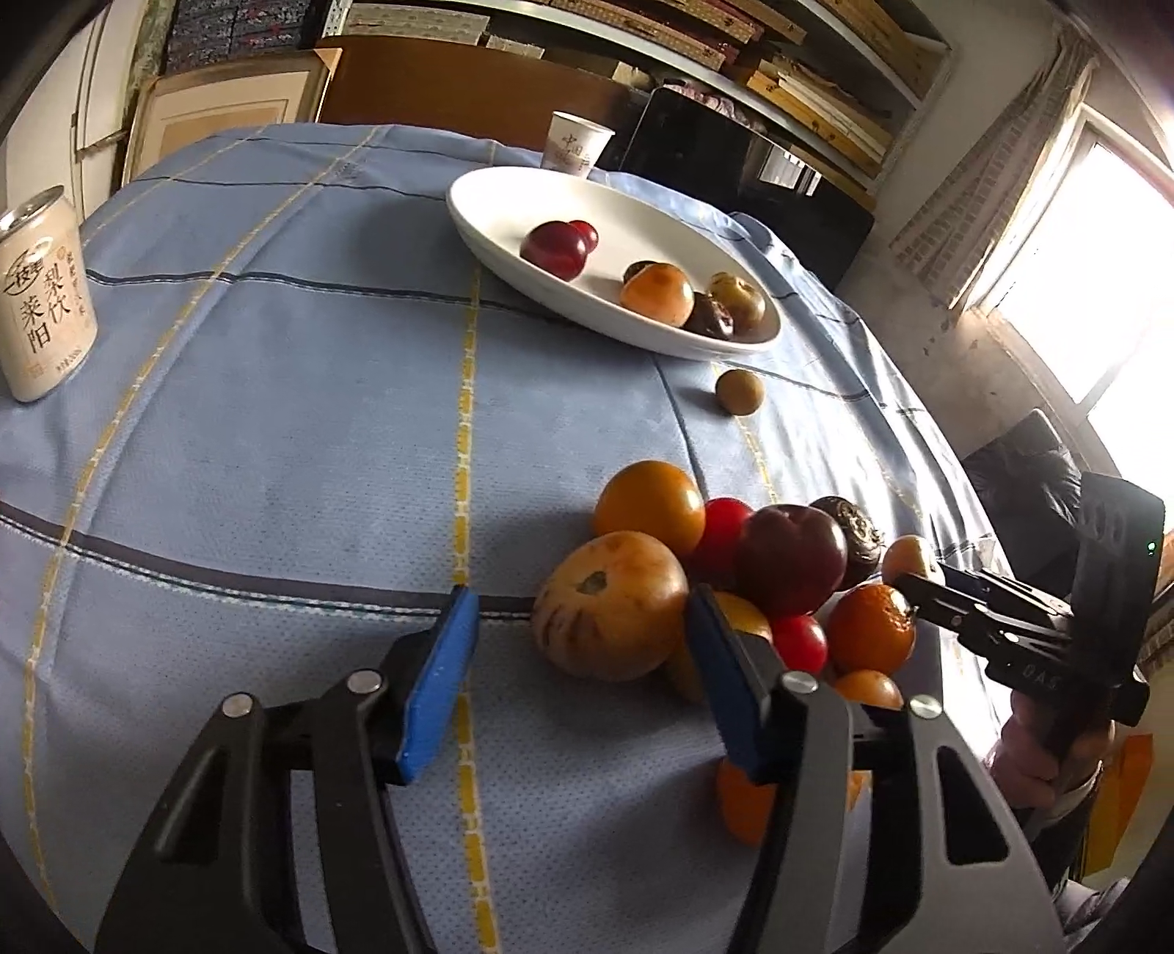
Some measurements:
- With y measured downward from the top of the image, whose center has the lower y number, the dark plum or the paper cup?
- the paper cup
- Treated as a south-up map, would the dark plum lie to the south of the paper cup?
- no
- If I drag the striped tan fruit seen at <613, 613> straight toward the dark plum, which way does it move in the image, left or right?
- right
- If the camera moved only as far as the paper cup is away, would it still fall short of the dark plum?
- no
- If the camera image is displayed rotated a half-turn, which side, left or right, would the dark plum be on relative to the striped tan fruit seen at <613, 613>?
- left
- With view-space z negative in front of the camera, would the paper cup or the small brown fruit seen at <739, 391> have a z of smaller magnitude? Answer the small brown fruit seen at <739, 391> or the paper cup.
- the small brown fruit
